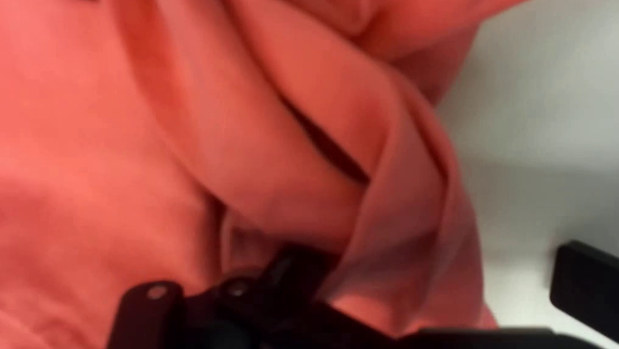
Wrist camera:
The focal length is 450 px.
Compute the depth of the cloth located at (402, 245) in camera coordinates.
12.0 cm
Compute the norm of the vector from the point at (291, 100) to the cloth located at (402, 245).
4.9 cm
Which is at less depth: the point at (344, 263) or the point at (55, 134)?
The point at (344, 263)
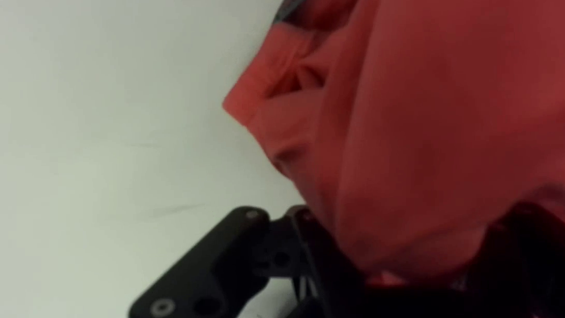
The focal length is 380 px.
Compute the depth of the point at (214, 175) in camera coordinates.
19.0 cm
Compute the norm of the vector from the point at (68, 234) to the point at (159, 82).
13.1 cm
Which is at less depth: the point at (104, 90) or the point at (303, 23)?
The point at (303, 23)
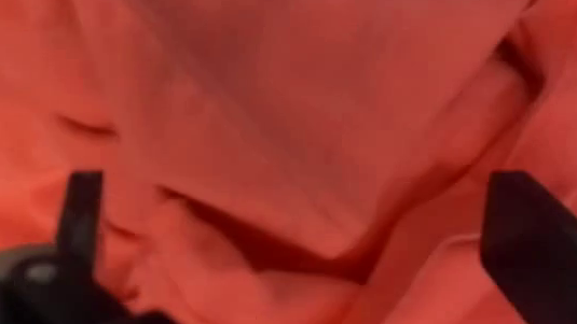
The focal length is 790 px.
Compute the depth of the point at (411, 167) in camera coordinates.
23.5 cm
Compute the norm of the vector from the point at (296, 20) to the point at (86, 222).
11.1 cm
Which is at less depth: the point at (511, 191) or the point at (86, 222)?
The point at (86, 222)
